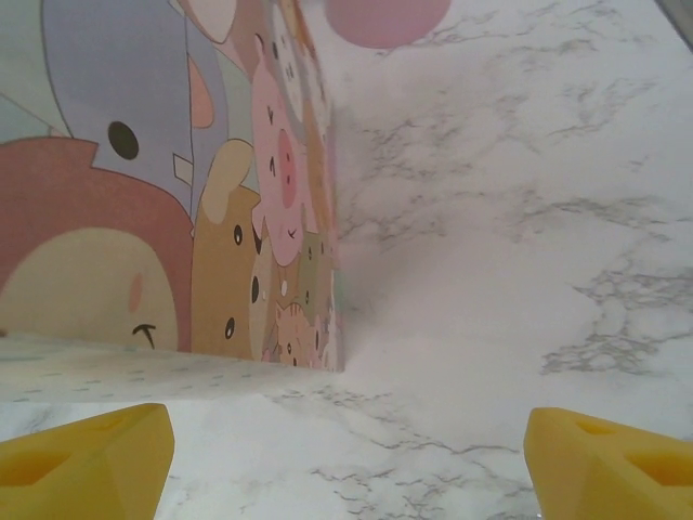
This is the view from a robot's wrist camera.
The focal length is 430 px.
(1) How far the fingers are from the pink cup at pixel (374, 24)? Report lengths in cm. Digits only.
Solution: 33.2
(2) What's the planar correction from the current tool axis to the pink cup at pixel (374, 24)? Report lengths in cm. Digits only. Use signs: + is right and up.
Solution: (1.8, 10.4)
